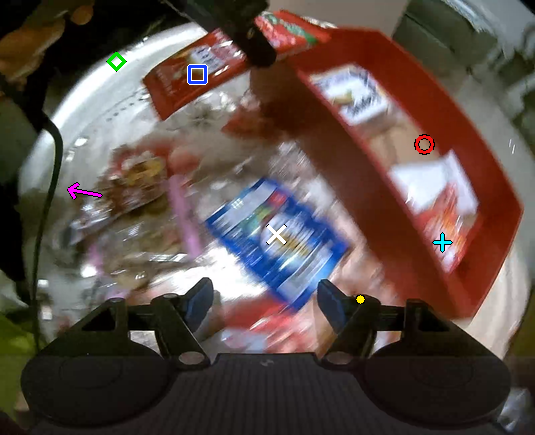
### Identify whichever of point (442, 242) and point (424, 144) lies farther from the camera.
Point (424, 144).

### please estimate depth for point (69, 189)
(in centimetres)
17.8 cm.

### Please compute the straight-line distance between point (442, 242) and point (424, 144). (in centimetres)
13.5 cm.

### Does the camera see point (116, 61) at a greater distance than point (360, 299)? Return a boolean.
True

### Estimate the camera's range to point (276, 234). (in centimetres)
18.9 cm.

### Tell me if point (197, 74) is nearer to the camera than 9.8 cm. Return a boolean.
False

